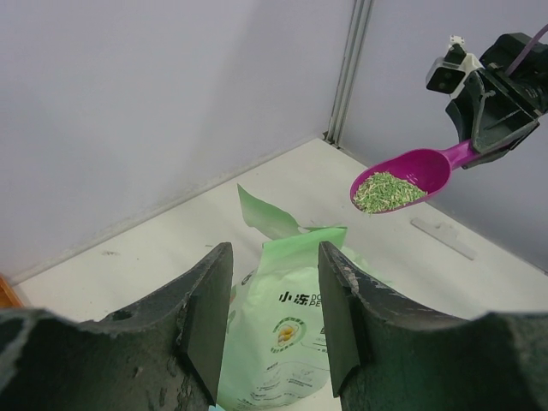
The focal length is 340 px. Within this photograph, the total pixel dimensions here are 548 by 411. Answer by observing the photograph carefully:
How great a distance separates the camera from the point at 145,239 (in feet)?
2.221

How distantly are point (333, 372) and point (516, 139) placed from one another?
0.412m

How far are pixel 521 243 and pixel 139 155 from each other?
869mm

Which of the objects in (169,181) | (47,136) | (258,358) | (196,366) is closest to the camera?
(196,366)

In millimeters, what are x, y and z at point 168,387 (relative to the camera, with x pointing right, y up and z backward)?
(-21, -35, -63)

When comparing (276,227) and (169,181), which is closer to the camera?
(276,227)

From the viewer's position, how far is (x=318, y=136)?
40.40 inches

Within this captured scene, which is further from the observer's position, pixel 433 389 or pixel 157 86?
pixel 157 86

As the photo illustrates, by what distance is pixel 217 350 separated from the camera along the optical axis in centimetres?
10.7

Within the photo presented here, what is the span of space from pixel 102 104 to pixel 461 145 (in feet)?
1.693

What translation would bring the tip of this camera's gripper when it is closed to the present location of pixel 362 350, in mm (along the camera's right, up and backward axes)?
(20, -12, 78)

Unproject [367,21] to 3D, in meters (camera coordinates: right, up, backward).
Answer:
(0.218, 0.451, -0.817)

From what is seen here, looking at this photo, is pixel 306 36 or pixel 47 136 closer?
pixel 47 136

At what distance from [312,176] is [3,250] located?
0.650 meters

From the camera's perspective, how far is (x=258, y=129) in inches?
32.12

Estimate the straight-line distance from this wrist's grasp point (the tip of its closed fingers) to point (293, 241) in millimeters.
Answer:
156

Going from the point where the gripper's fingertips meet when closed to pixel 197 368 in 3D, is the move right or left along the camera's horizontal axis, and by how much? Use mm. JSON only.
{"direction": "left", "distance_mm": 18}

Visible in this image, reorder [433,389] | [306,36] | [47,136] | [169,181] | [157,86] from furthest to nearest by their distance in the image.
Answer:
1. [306,36]
2. [169,181]
3. [157,86]
4. [47,136]
5. [433,389]

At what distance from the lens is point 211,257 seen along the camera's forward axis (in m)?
0.122

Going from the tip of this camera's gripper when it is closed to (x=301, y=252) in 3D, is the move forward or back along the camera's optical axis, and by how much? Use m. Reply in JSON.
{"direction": "forward", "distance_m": 0.168}

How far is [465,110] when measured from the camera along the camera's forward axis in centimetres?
44.5

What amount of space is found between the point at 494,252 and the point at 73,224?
0.866 metres

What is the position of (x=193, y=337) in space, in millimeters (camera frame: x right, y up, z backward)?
(-20, -31, -78)

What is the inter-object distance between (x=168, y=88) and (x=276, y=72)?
0.269 meters

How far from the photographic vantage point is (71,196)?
569 mm

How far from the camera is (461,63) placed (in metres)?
0.453

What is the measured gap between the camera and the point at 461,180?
821 millimetres
